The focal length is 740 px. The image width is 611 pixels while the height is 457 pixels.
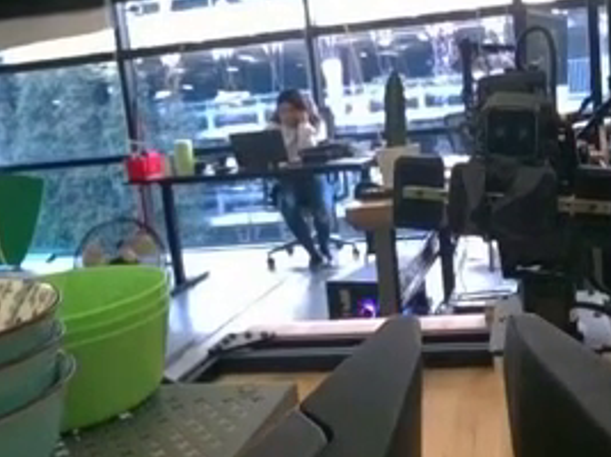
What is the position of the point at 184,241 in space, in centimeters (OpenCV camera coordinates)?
(-75.1, 8.0, 483.3)

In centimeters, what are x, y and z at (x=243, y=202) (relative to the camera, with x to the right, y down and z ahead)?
(-36.7, -16.3, 468.3)

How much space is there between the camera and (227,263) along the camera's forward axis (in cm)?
476.0

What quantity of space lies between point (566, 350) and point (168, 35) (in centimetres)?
488.9

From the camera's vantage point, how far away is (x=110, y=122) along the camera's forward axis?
4879mm

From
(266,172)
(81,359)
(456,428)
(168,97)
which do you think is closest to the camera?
(81,359)

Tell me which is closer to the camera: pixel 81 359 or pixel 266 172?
pixel 81 359

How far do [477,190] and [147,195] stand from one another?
4.412m

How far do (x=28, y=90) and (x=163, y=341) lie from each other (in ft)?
16.320

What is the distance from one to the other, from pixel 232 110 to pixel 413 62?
1.163m

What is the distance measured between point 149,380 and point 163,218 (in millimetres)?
4501

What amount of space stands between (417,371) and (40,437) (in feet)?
0.727

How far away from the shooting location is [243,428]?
348mm

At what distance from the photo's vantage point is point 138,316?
380 mm

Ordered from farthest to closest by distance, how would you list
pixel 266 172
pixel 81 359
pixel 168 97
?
pixel 168 97 > pixel 266 172 > pixel 81 359

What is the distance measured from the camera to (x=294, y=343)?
2.880 feet

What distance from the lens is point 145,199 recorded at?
190.50 inches

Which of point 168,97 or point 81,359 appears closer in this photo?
point 81,359

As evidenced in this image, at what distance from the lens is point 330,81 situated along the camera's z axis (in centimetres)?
451.0

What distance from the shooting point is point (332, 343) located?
0.857 metres

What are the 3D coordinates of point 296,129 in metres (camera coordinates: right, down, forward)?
(-0.043, -0.600, 4.519)

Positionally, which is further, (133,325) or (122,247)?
(122,247)

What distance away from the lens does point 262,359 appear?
0.833 m
